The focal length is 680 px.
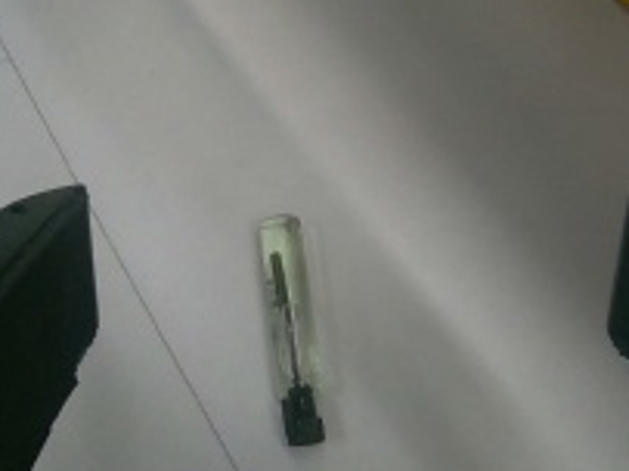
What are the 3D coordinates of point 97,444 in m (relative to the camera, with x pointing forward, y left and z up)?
(0.154, 0.049, -0.047)

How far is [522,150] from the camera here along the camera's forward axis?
0.17 metres

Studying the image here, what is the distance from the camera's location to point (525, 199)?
169mm

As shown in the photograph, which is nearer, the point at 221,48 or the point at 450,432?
the point at 450,432

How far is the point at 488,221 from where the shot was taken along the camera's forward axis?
16.8 cm

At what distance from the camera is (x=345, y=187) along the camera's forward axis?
17.2cm

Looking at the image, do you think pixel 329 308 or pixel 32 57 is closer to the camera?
pixel 329 308

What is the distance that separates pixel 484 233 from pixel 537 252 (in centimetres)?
1.3

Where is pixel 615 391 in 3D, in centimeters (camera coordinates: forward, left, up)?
(15.5, -6.7, -3.5)

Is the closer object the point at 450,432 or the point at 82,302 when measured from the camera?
the point at 82,302

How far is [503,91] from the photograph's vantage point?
179 millimetres

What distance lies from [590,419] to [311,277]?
0.228ft

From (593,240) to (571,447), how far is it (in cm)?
4.9

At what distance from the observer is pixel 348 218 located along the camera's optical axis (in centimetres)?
16.9

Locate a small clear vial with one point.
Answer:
[292, 323]

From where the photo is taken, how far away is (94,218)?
17.1cm

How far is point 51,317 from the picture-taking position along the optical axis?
0.08 metres
